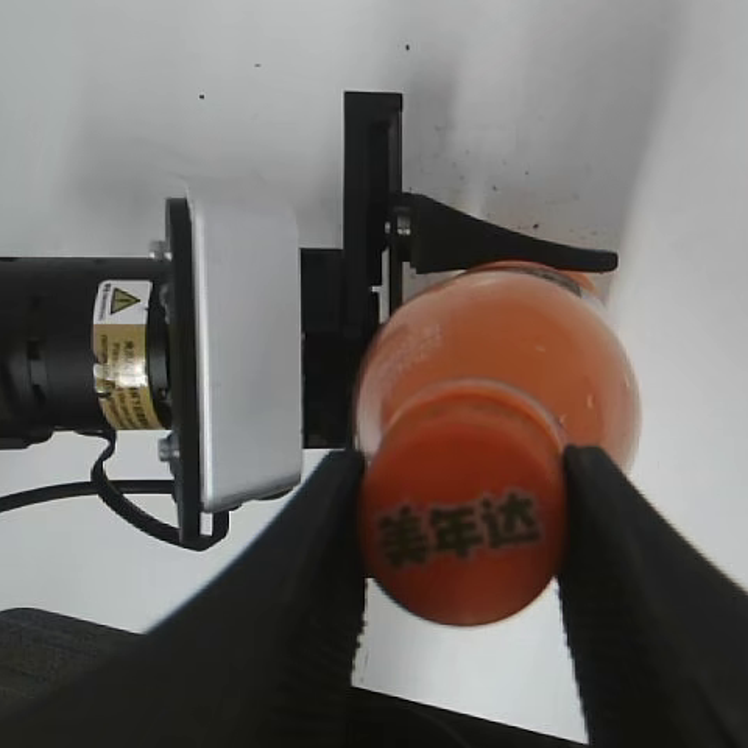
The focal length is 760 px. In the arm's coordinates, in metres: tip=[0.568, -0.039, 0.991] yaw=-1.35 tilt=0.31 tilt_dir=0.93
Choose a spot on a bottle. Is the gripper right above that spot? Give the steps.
Bottle: pixel (580, 376)
Where the gripper would land: (467, 504)
Gap right in the image ≈ 0.016 m
Gap up in the image ≈ 0.016 m
Image right, in the arm's axes = (cos(yaw), sin(yaw)) = (cos(-1.35), sin(-1.35)) = (0.219, -0.976)
Image up, in the arm's axes = (-sin(yaw), cos(yaw)) = (0.976, 0.219)
Move = gap right · image right + gap up · image up = 0.016 · (0.219, -0.976) + 0.016 · (0.976, 0.219) = (0.019, -0.012) m
New position = tip + move = (0.568, -0.039) + (0.019, -0.012) = (0.587, -0.051) m
Distance to move = √(0.019² + (-0.012)²) = 0.022 m
Lined up (within 0.02 m)? 0.022 ≥ 0.02, so no
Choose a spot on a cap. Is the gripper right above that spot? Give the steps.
Cap: pixel (463, 522)
Where the gripper would land: (467, 504)
Gap right in the image ≈ 0.004 m
Gap up in the image ≈ 0.007 m, ignoring height (the point only appears below the landing spot because of the viewpoint)
Image right, in the arm's axes = (cos(yaw), sin(yaw)) = (cos(-1.35), sin(-1.35)) = (0.219, -0.976)
Image up, in the arm's axes = (-sin(yaw), cos(yaw)) = (0.976, 0.219)
Move = gap right · image right + gap up · image up = 0.004 · (0.219, -0.976) + 0.007 · (0.976, 0.219) = (0.008, -0.002) m
New position = tip + move = (0.568, -0.039) + (0.008, -0.002) = (0.576, -0.041) m
Distance to move = √(0.008² + (-0.002)²) = 0.008 m
Lined up (within 0.02 m)? 0.008 < 0.02, so yes
